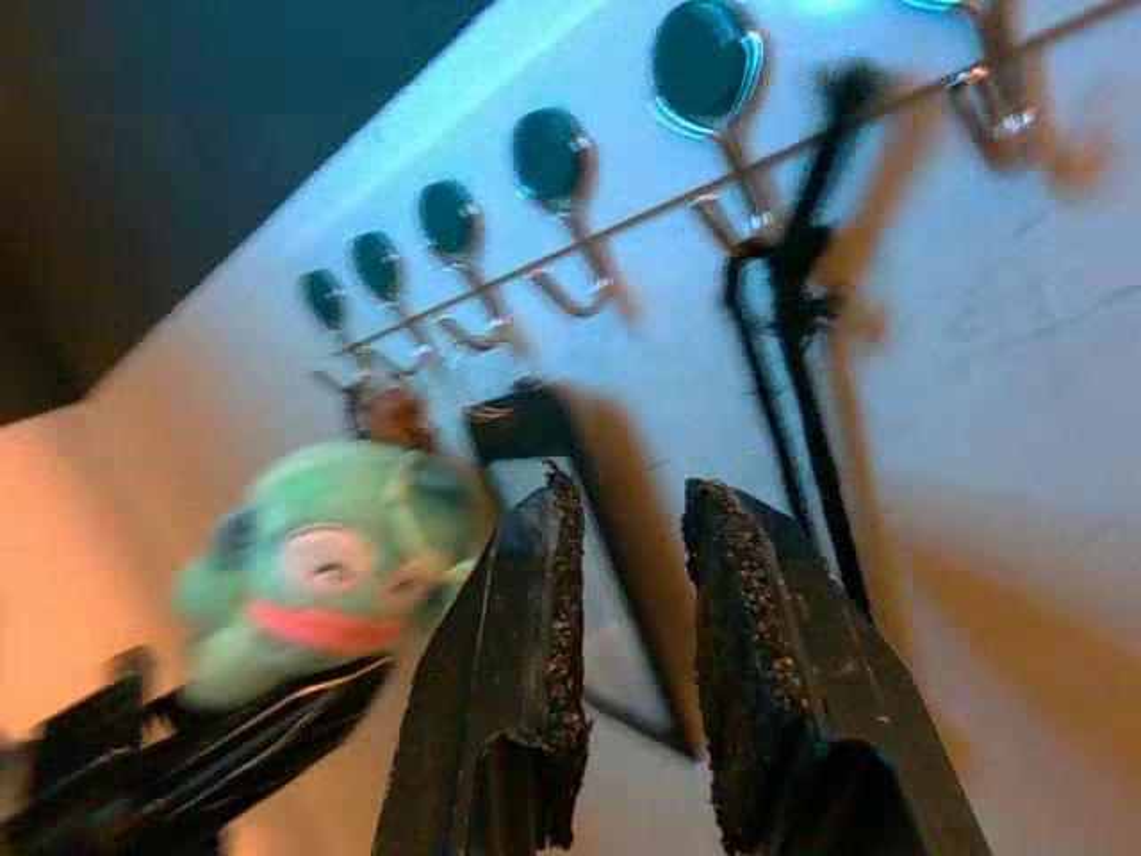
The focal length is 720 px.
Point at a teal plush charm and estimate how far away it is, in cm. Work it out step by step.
Pixel: (350, 548)
Opposite edges: (177, 611), (486, 501)
Apparent size = sqrt((486 - 177)^2 + (611 - 501)^2) = 328 px
Actual size ≈ 9.0 cm
Distance = focal length * actual size / apparent size = 720 * 9.0 / 328 = 19.8 cm
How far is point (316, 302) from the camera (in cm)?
24.8
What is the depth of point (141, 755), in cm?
19.0
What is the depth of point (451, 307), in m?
0.20
